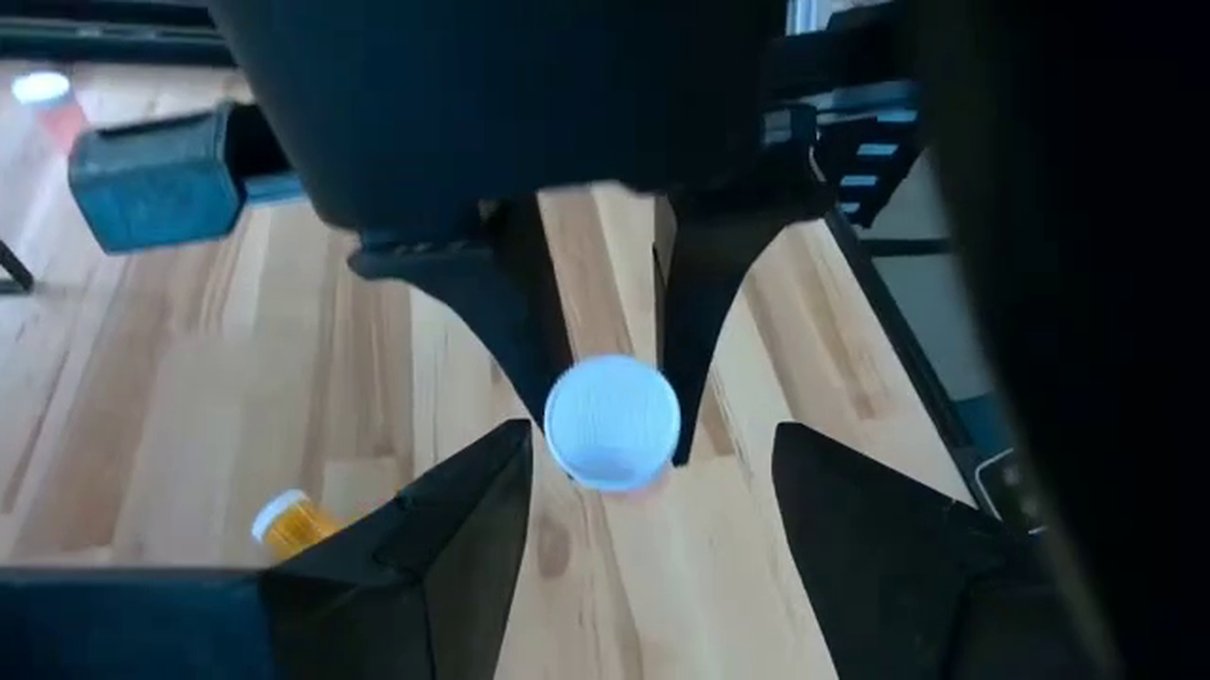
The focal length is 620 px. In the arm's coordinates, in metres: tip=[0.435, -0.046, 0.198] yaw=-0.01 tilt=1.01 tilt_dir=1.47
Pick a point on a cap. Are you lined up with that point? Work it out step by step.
Cap: pixel (611, 418)
Where the gripper would land if lowered vertically: (659, 466)
Gap right in the picture ~ -0.010 m
Gap up in the picture ~ 0.008 m
Picture right, in the arm's axes = (cos(yaw), sin(yaw)) = (cos(-0.01), sin(-0.01)) = (1.000, -0.010)
Picture up, in the arm's axes = (-sin(yaw), cos(yaw)) = (0.010, 1.000)
Move = gap right * picture right + gap up * picture up = -0.010 * (1.000, -0.010) + 0.008 * (0.010, 1.000) = (-0.010, 0.008) m
Goal = tip + move = (0.435, -0.046) + (-0.010, 0.008) = (0.425, -0.038) m
Distance to move = sqrt((-0.010)**2 + 0.008**2) = 0.013 m
Lined up (within 0.02 m)? 0.013 < 0.02, so yes
